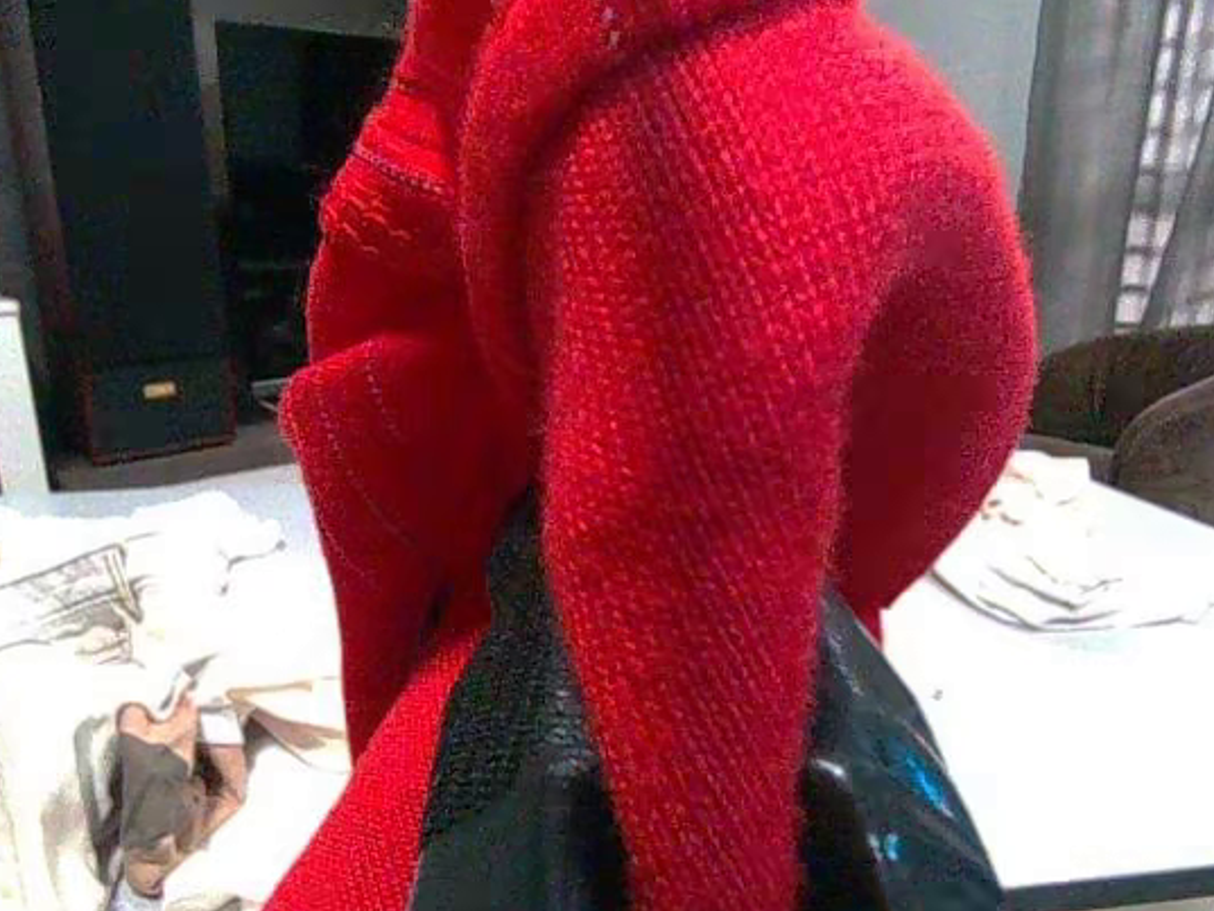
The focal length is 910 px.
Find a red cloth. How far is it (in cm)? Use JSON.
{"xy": [670, 256], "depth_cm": 5.3}
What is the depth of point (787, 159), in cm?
5.3
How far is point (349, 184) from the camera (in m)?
0.090
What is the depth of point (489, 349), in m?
0.075
